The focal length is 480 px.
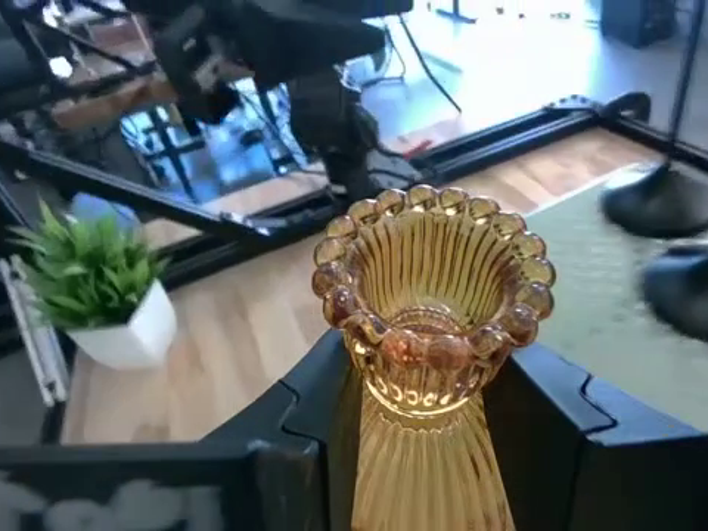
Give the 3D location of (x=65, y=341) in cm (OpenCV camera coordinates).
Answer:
(-30.5, 8.1, 52.5)

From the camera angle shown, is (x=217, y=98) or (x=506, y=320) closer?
(x=506, y=320)

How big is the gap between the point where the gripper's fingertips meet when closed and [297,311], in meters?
0.409

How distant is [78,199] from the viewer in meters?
0.502

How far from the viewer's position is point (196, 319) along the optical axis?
1.759ft

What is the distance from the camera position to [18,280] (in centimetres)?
47.2

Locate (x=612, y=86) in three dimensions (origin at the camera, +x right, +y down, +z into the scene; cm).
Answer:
(155.8, -107.8, 277.6)

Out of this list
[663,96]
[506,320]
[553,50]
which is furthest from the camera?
[553,50]

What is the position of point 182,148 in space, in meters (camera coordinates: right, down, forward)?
(-1.014, -0.697, 2.904)

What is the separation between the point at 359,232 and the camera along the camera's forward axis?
0.289ft

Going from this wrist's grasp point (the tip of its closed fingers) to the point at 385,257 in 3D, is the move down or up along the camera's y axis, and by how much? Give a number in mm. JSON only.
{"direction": "up", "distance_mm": 19}

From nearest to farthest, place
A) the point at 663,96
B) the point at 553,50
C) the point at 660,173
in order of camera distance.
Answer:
the point at 660,173
the point at 663,96
the point at 553,50

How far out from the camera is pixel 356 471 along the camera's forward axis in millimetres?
85

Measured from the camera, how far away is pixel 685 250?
0.813 ft

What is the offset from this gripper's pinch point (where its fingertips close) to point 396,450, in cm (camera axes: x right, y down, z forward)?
(-0.8, 2.1, -0.7)

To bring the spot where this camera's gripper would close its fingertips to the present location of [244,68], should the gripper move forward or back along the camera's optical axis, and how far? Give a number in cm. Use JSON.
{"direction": "forward", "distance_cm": 16.9}

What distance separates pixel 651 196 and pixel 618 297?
78 millimetres

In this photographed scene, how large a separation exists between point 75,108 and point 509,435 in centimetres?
168.1

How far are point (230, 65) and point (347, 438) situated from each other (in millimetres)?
254

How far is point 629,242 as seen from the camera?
27.6 centimetres

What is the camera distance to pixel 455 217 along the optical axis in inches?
3.48

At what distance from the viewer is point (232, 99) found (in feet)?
0.951

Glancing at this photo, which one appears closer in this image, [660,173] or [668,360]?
[668,360]

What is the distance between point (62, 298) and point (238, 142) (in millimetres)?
2563

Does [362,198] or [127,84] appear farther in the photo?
[127,84]

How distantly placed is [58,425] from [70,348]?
95mm

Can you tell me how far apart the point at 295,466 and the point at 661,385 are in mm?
216
